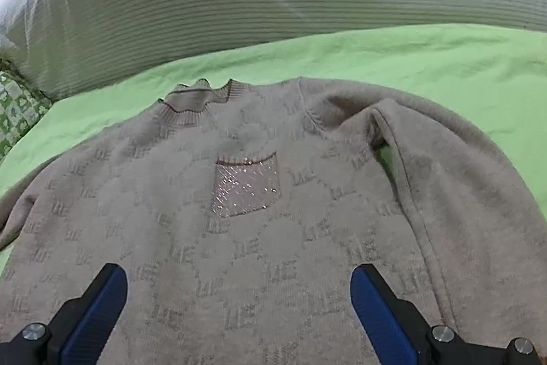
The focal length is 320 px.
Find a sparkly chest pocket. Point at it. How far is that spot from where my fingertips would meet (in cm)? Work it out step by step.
Where the fingertips would meet: at (242, 269), depth ≈ 12.9 cm
Sparkly chest pocket: at (245, 186), depth ≈ 34.1 cm
Ahead = object depth - fingertip depth = 34.1 - 12.9 = 21.2 cm
Right of the fingertips ≈ 0.5 cm
Down from the fingertips ≈ -3.1 cm
Total distance = √(ahead² + right² + down²) = √(21.2² + 0.5² + (-3.1)²) = 21.4 cm
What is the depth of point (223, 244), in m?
0.288
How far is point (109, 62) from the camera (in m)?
0.626
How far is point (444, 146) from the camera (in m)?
0.247
